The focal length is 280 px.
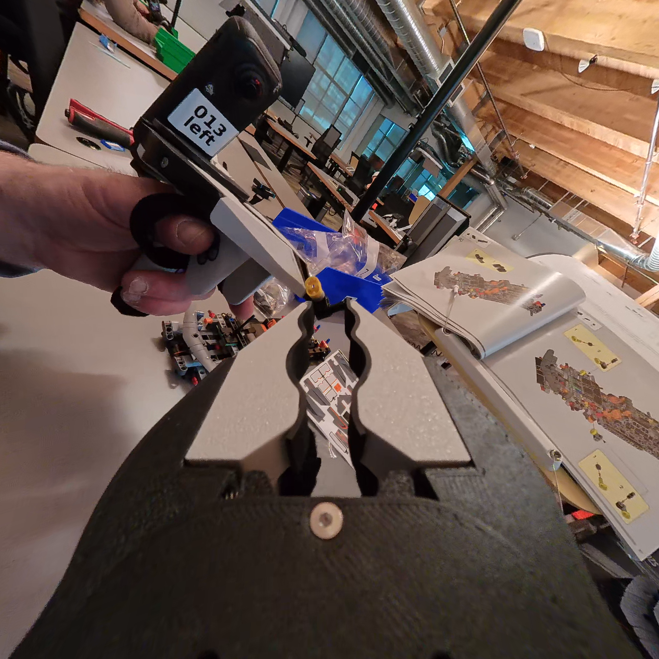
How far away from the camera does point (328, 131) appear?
15.963 ft

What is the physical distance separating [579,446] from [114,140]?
934mm

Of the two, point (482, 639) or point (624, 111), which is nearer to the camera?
point (482, 639)

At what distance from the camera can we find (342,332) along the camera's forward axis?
1.950 feet

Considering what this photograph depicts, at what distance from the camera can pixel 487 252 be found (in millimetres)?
497

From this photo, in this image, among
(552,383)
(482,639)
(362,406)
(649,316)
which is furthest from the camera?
(649,316)

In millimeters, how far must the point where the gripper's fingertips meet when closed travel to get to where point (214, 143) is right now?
166

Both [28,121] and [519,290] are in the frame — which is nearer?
[519,290]

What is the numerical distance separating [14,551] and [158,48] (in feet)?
6.242

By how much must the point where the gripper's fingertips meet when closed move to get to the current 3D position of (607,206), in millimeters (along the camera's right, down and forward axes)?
(4961, -2182, 4785)

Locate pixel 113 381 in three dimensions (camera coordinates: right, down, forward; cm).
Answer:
(-20.3, 4.9, 26.0)

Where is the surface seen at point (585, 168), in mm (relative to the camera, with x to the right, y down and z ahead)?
(4191, -2636, 4522)

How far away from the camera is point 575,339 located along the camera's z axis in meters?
0.389

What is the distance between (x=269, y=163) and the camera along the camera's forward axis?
138.0 cm

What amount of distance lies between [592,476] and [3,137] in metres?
2.687

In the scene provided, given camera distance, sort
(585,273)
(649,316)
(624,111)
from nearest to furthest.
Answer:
(649,316) → (585,273) → (624,111)

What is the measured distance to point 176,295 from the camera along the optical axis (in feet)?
0.624

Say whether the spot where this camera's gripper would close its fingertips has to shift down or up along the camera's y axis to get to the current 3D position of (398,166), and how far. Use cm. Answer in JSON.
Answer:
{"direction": "up", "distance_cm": 58.7}

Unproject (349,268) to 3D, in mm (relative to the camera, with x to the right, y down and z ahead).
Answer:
(42, -126, 569)

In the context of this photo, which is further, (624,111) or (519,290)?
(624,111)

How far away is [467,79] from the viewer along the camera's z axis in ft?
15.875

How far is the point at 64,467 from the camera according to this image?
20.1 cm

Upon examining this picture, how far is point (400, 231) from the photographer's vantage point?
230.8 centimetres

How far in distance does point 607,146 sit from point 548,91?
1356mm

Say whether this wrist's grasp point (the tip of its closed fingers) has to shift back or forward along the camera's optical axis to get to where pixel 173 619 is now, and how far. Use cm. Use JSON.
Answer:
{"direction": "back", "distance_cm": 11.4}

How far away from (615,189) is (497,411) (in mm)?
7091

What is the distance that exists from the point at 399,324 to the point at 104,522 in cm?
301.5
